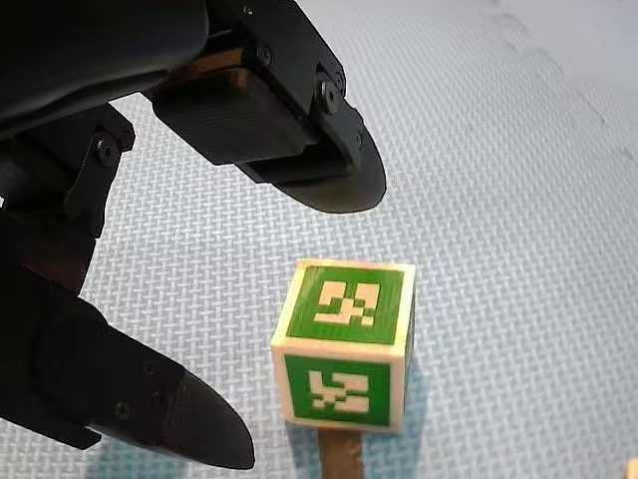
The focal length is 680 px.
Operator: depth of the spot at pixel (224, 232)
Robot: 0.258m.
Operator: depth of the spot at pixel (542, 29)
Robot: 0.368m.
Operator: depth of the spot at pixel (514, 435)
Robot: 0.175m.
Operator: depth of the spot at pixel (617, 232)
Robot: 0.229m.
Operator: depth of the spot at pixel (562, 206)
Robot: 0.244m.
